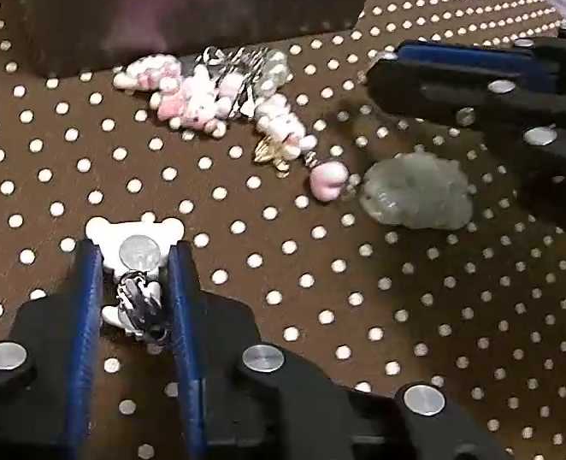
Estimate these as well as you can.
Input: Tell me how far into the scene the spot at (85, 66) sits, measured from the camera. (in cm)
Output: 16.2 cm.
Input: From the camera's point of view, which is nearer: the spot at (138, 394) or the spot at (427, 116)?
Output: The spot at (138, 394).
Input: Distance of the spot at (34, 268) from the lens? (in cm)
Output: 12.8 cm.
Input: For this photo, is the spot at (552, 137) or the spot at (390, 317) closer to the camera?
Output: The spot at (552, 137).
